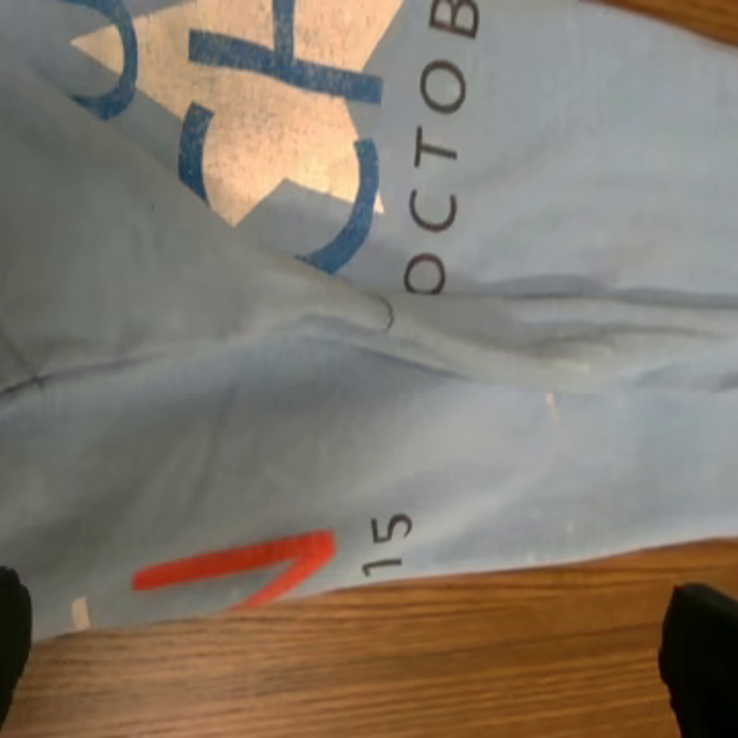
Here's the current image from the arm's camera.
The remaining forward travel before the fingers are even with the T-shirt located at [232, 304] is 9.6 centimetres.
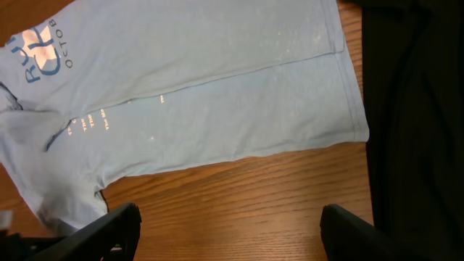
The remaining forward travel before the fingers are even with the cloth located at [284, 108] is 21.5 centimetres.
